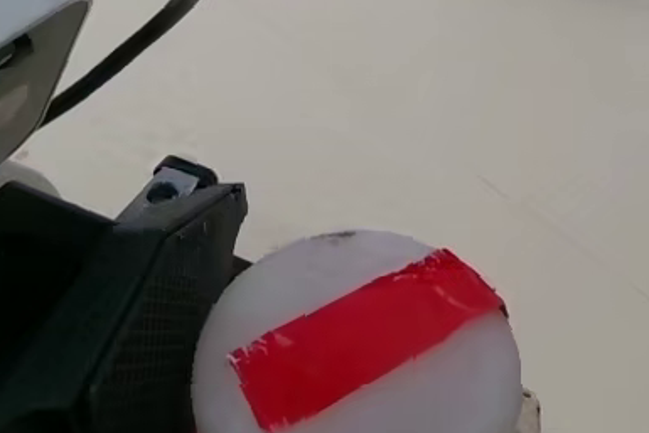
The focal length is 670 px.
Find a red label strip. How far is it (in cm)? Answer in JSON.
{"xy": [339, 347], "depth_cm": 8.1}
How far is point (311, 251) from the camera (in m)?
0.093
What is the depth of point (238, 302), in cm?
8.3
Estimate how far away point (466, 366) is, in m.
0.081
